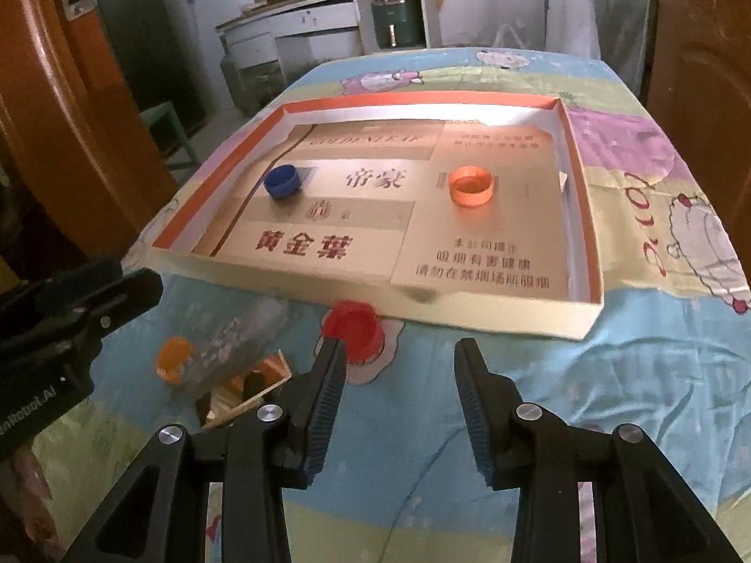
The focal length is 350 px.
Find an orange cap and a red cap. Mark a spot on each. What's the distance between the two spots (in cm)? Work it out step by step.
Orange cap: pixel (469, 183), depth ≈ 23.0 cm
Red cap: pixel (351, 322), depth ≈ 17.5 cm
Offset across the image ≈ 11.1 cm
Depth offset = 23.0 − 17.5 = 5.5 cm
Total distance = √(offset across the image² + depth offset²) = √(11.1² + 5.5²) = 12.4 cm
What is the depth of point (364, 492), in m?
0.125
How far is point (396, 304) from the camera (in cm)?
17.1
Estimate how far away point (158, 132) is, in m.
1.926
